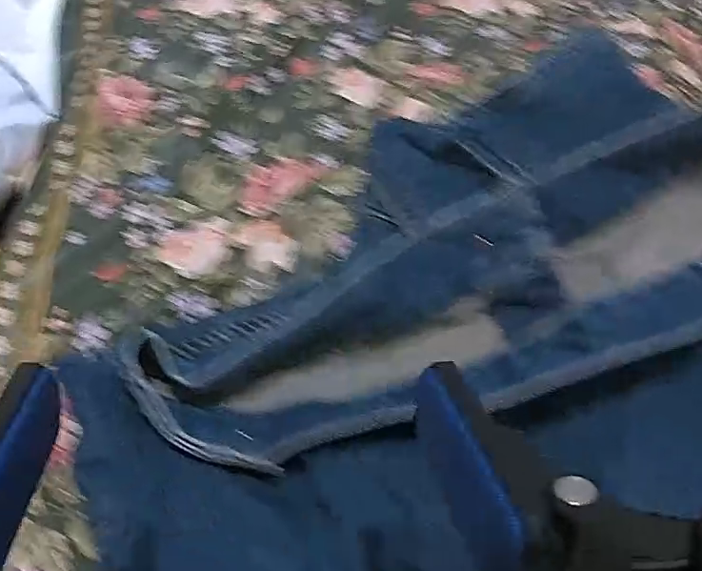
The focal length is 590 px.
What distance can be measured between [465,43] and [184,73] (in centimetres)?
25.6

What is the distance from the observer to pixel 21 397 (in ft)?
0.296

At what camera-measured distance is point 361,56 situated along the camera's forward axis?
47.8 centimetres

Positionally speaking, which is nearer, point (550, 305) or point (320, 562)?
point (320, 562)

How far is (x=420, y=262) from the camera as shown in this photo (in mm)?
296

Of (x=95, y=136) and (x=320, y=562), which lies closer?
(x=320, y=562)

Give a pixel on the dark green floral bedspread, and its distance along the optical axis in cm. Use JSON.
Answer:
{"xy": [235, 63], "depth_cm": 45.4}

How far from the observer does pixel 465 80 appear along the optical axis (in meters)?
0.442

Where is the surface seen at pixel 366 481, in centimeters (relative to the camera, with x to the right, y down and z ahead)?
(0.9, 8.9, 25.6)

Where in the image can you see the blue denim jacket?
[568, 329]

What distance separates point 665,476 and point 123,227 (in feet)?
1.138

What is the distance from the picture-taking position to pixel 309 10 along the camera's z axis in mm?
486

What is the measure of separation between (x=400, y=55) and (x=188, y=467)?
1.288 feet

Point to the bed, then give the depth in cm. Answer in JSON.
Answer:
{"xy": [284, 63], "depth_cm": 46.0}

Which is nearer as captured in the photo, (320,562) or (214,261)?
(320,562)

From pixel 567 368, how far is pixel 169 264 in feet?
0.759

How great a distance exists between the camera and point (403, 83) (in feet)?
1.531

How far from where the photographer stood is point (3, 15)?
0.497 m

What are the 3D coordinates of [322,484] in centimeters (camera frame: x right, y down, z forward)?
(-1.0, 9.0, 25.5)

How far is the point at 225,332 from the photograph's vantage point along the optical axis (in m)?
0.297
